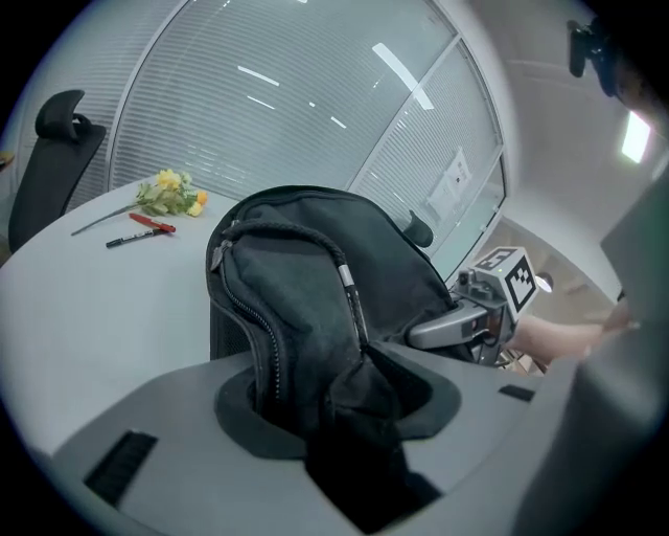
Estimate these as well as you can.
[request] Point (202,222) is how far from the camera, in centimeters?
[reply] The estimated depth of point (202,222) from the camera is 31.8 cm.
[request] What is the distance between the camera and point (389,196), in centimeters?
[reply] Relative to the camera, point (389,196) sits at a depth of 83.5 cm.
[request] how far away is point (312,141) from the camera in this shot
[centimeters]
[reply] Along the camera's viewing axis, point (312,141) is 55.0 cm out.
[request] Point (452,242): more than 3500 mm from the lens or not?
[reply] no
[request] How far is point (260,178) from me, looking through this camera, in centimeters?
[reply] The camera is separated from point (260,178) by 56.5 cm.
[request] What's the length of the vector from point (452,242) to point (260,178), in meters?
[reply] The straight-line distance between point (452,242) and point (260,178) is 1.709 m.
